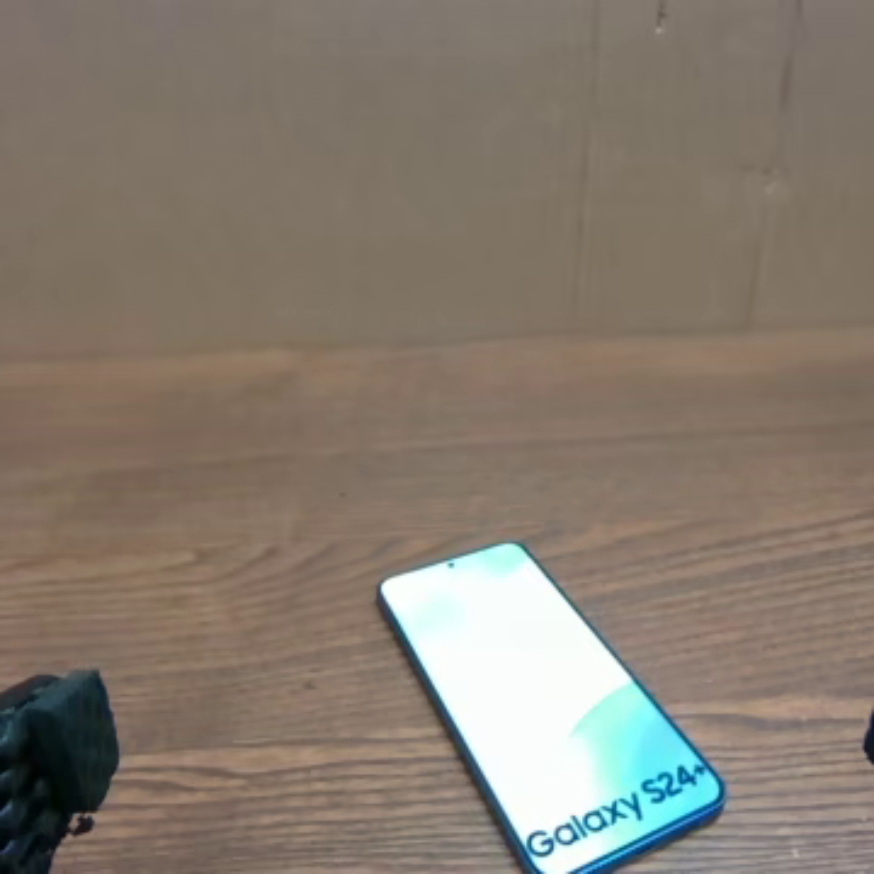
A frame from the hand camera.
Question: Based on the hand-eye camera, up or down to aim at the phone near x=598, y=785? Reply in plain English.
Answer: Looks like down.

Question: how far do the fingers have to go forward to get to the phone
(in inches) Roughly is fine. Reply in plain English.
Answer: Looks like 5 inches.

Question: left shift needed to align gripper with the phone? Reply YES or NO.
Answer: NO

